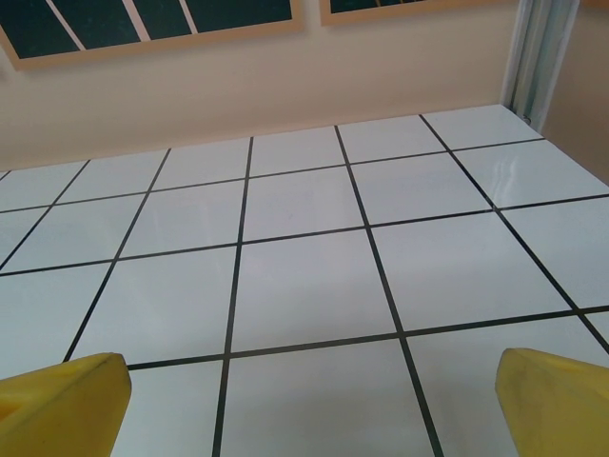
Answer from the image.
- If you measured straight from the point at [283, 322] to the point at [573, 250] with a ruler, what would you get, in centimeters? Format: JSON
- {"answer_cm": 19.7}
- Work out whether the point at [253, 13] or the point at [283, 322] is the more distant one. Format: JSON
- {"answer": "point at [253, 13]"}
- What's the z-distance of the point at [355, 144] from the camera, in centimeters? Format: JSON
- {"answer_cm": 40.3}
- What is the true 3D distance from the point at [355, 144] to the point at [253, 13], in centimeters? Format: JSON
- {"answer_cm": 18.1}
